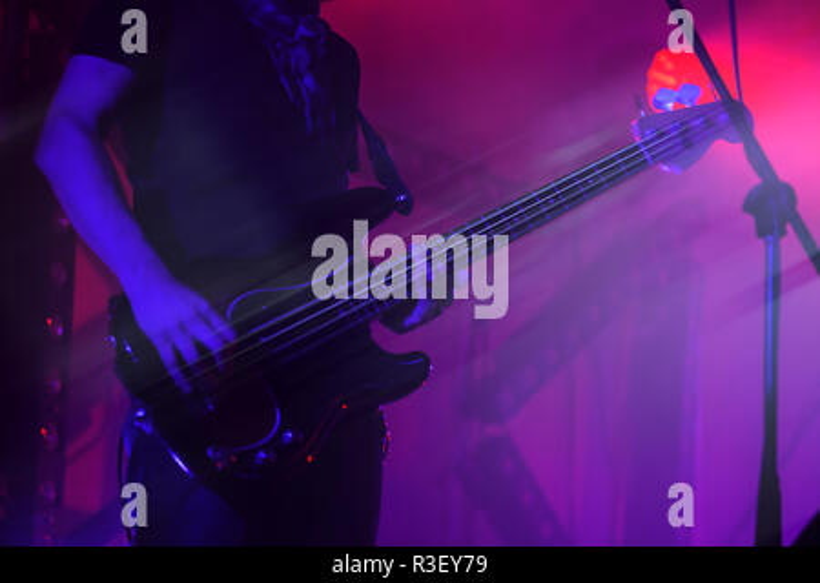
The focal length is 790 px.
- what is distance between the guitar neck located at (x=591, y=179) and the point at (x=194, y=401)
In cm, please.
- 69.3 centimetres
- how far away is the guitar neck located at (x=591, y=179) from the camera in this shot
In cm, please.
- 124.4 centimetres
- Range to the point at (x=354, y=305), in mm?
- 1077 millimetres
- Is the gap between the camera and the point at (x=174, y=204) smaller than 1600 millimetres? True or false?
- true
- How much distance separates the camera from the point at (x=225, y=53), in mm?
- 1142 millimetres
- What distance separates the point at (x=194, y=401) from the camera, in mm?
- 932 millimetres
